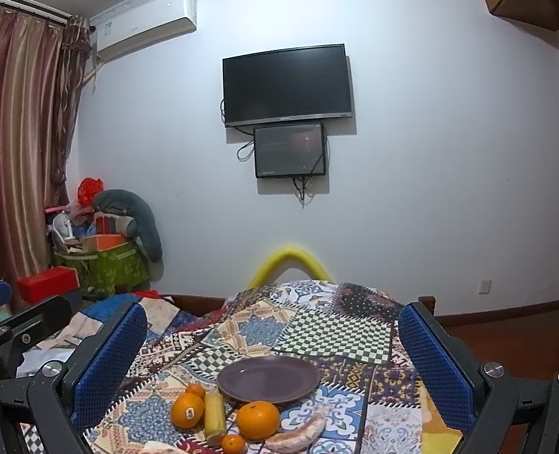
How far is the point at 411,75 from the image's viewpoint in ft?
4.755

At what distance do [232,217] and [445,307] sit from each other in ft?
4.797

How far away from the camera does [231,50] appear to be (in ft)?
5.361

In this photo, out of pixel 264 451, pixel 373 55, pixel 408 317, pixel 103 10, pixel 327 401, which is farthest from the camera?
pixel 103 10

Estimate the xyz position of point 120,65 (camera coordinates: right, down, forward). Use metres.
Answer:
(-1.201, -1.226, 1.807)

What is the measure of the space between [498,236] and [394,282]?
74.0 cm

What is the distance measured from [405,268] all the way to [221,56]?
67.86 inches

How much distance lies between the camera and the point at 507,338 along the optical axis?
1.366 m

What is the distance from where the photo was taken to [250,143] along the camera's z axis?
1717 mm

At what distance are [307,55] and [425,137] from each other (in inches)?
31.66

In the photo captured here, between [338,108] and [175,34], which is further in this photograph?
[175,34]

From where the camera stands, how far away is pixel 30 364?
644 mm

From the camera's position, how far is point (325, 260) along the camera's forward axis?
1.748 metres

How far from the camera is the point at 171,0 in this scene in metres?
1.506

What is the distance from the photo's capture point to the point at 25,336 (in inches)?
3.77

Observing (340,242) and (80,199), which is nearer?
(340,242)

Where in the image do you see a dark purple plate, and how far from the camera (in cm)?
(269,379), 53.5 cm

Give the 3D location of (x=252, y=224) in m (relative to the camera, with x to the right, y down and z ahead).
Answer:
(-0.160, -0.014, 1.797)
